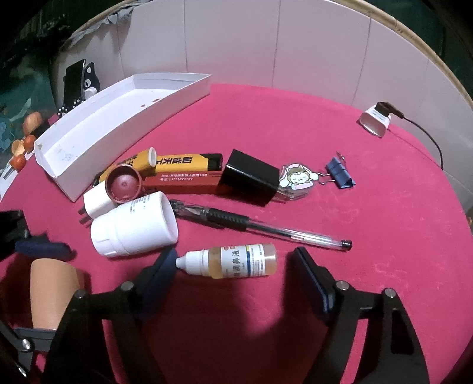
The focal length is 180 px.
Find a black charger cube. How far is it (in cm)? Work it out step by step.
Position in the image: (251, 179)
Edges: (225, 165), (277, 191)
Span in the image = √((277 - 225)² + (191 - 165)²) = 58 px
True span ≈ 4.2 cm
Depth = focal length · true span / span in the image = 180 · 4.2 / 58 = 13.0 cm
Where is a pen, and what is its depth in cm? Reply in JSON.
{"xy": [260, 226], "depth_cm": 12.8}
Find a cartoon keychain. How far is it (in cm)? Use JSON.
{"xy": [297, 178], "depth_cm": 14.7}
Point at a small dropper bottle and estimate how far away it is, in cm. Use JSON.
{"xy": [233, 260], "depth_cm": 9.9}
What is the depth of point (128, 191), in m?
0.121
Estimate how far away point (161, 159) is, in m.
0.164
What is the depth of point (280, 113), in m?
0.254
